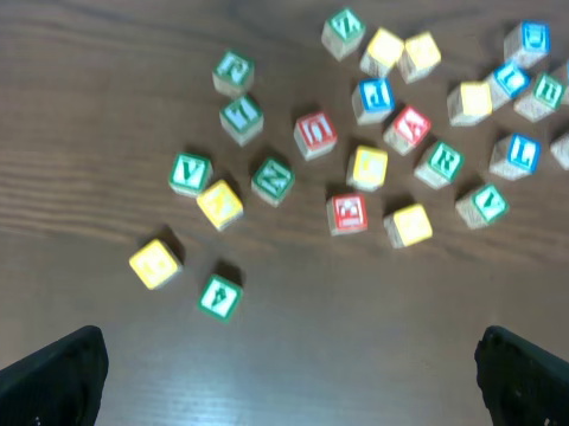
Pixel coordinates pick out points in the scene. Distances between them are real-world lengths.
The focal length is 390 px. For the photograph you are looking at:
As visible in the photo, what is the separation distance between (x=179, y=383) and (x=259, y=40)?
343mm

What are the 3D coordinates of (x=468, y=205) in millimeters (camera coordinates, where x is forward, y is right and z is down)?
(367, 177, -7)

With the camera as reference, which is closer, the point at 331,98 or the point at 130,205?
the point at 130,205

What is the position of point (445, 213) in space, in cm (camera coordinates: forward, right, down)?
(38.7, 16.3, 0.1)

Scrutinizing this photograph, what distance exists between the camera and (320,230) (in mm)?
374

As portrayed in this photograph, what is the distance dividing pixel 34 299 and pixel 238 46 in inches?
12.19

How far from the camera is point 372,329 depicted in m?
0.363

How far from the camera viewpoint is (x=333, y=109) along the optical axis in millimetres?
395

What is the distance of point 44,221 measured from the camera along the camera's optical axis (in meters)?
0.353

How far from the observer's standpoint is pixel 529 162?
372mm

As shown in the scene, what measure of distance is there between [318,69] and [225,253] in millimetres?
213

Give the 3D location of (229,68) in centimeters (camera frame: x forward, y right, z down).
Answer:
(36.1, -5.1, -13.6)

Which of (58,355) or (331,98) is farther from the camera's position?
(331,98)

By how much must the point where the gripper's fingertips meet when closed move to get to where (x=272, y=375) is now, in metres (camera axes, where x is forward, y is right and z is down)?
(0.253, -0.011, 0.114)

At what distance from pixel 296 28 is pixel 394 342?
33.4 centimetres

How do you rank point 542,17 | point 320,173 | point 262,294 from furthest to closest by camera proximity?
1. point 542,17
2. point 320,173
3. point 262,294

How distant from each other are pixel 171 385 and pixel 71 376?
0.286 metres

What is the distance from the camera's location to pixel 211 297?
32.6 centimetres

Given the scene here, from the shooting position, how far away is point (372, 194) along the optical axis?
38.4cm

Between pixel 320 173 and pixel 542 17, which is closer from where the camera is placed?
pixel 320 173

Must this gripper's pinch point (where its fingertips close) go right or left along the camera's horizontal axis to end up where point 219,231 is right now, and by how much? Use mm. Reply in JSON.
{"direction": "left", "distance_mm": 61}

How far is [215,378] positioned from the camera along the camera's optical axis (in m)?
0.344

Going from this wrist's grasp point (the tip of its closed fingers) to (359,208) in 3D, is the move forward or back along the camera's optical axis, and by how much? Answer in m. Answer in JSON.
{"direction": "forward", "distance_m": 0.254}

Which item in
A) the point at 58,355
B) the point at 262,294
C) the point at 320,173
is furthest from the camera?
the point at 320,173

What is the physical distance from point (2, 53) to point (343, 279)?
15.66 inches

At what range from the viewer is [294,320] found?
358 mm

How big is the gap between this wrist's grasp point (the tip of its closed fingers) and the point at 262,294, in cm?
26.8
